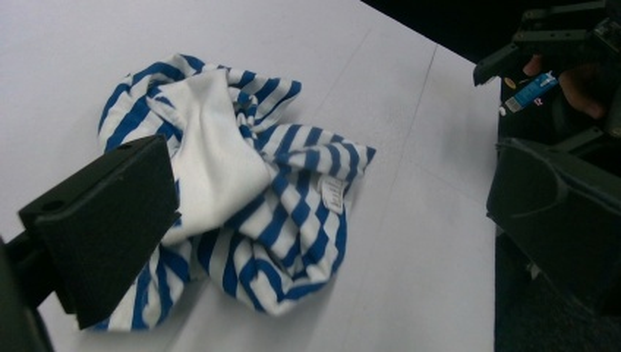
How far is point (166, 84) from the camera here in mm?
219

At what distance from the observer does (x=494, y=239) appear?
0.956 ft

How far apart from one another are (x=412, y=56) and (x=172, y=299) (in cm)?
39.7

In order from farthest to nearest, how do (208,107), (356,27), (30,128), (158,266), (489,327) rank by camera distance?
(356,27) > (489,327) > (30,128) > (208,107) > (158,266)

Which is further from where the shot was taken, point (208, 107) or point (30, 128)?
point (30, 128)

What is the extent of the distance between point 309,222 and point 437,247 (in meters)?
0.14

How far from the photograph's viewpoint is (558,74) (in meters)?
0.28

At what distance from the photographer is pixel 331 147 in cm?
21.6

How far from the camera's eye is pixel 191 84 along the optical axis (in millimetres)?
215

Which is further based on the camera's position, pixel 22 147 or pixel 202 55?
pixel 202 55

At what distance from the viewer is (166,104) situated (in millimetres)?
208

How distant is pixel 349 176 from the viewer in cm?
22.4

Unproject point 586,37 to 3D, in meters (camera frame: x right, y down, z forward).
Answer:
(0.220, -0.111, 0.252)

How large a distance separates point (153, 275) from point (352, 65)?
0.985 feet

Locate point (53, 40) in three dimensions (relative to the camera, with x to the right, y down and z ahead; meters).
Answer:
(-0.209, -0.110, 0.256)

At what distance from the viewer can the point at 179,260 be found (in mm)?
166
